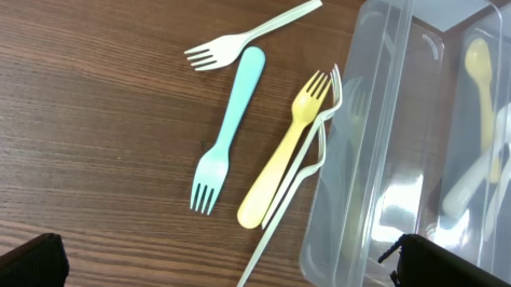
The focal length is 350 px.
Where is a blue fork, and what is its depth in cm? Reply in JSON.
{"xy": [212, 167], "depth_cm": 29.4}
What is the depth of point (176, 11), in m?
0.321
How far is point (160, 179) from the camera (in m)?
0.286
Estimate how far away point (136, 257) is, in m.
0.269
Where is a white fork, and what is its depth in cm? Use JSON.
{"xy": [217, 52], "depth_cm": 32.0}
